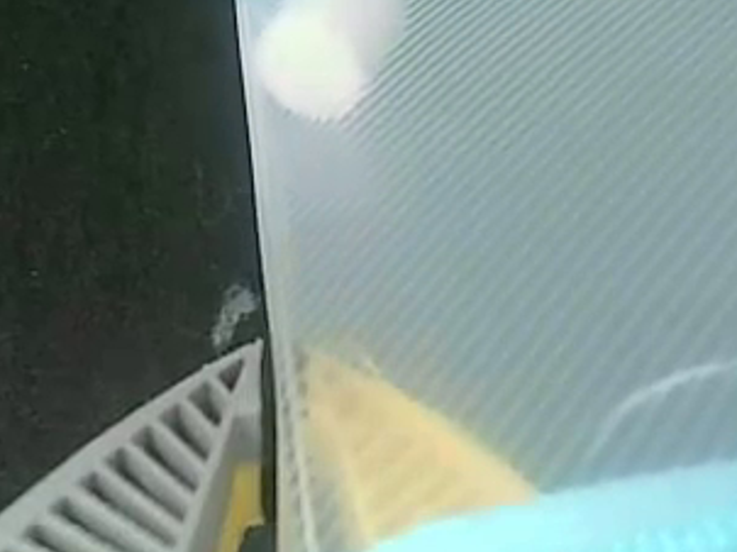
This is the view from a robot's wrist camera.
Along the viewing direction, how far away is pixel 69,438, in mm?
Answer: Approximately 267 mm.
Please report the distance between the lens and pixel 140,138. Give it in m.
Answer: Somewhere near 0.255 m.
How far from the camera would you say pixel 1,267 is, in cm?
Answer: 26.0 cm or so.
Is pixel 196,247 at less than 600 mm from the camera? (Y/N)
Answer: Y.
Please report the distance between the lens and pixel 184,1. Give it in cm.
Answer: Its depth is about 25.0 cm.
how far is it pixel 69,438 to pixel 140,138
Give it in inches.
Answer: Roughly 2.9 in.
